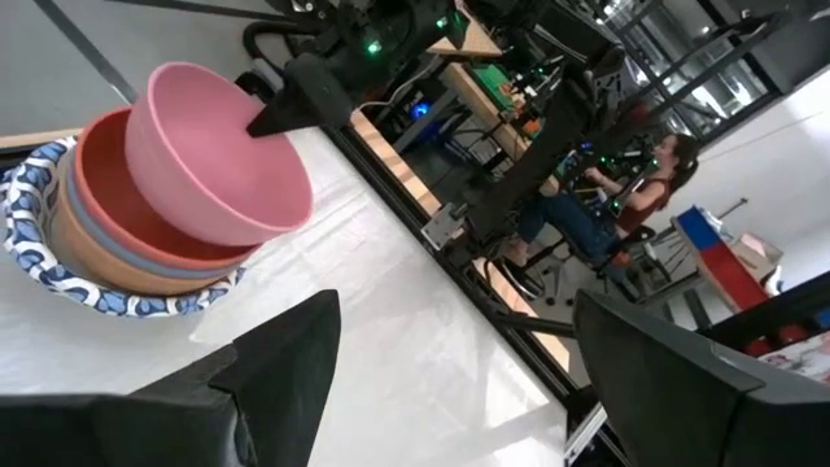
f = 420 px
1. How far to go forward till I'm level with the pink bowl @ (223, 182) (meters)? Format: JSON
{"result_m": 0.257}
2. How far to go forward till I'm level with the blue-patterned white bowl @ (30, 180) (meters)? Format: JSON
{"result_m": 0.218}
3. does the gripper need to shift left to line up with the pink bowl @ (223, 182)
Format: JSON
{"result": true}
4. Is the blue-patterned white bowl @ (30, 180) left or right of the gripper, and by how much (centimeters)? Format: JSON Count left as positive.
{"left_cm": 31.0}
